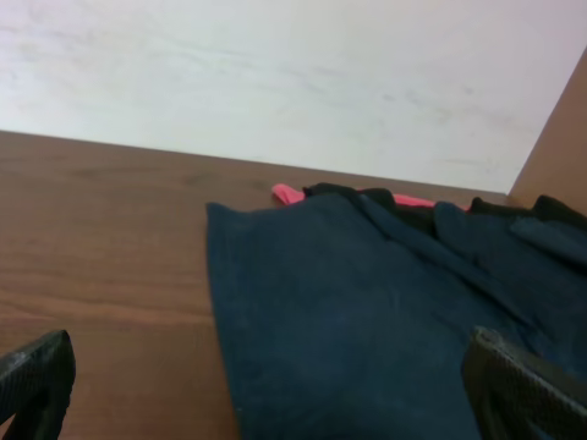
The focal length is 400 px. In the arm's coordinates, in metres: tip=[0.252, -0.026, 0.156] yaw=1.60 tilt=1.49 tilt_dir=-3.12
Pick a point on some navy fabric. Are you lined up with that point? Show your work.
Navy fabric: pixel (355, 298)
Going straight down, the gripper lands: below the picture
Gap right in the picture ≈ 0.100 m
Gap up in the picture ≈ 0.212 m
Picture right, in the arm's axes = (cos(yaw), sin(yaw)) = (cos(1.60), sin(1.60)) = (-0.029, 1.000)
Picture up, in the arm's axes = (-sin(yaw), cos(yaw)) = (-1.000, -0.029)
Move = gap right × picture right + gap up × picture up = 0.100 × (-0.029, 1.000) + 0.212 × (-1.000, -0.029) = (-0.215, 0.094) m
Target = tip + move = (0.252, -0.026) + (-0.215, 0.094) = (0.037, 0.068) m
Length of the move = √((-0.215)² + 0.094²) = 0.235 m
Lined up (within 0.02 m)? 0.235 ≥ 0.02, so no
